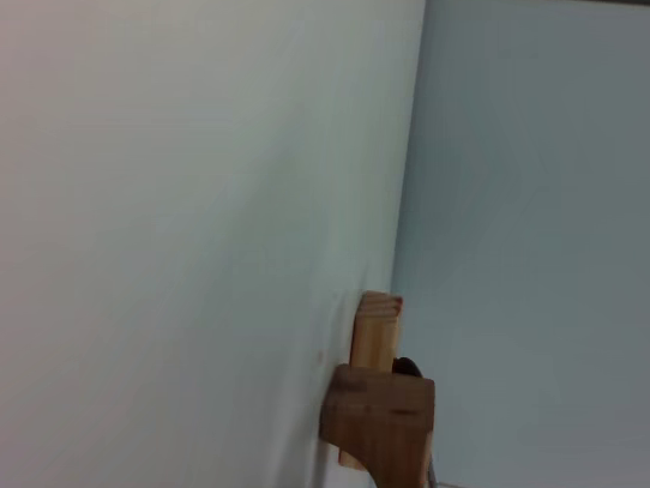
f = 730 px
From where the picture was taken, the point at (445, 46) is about forty-four centimetres away.
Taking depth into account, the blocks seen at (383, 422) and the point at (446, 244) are thirty-two centimetres apart.
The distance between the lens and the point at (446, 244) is fifty centimetres.
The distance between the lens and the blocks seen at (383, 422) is nineteen centimetres.
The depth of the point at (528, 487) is fifty-nine centimetres.
